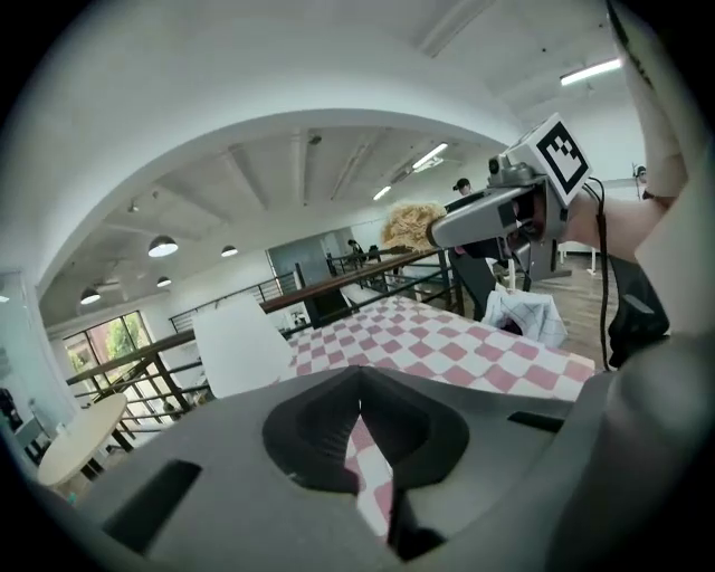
What's the range from the camera to the spot at 238,189? (in feet)
12.2 ft.
How far does the camera sit from the spot at 384,287? (in feet)
11.3 ft.
what is distance between the spot at 364,151 and the spot at 384,287
(in feet)
11.2 ft.
In this picture, how far from the camera is the spot at 227,355? (in feet)
0.9 ft.
How far back from the lens is the spot at 369,236? (in feet)
24.5 ft.
Please tell me the depth of the spot at 368,210 as seen from the camera. (in feet)
23.7 ft.
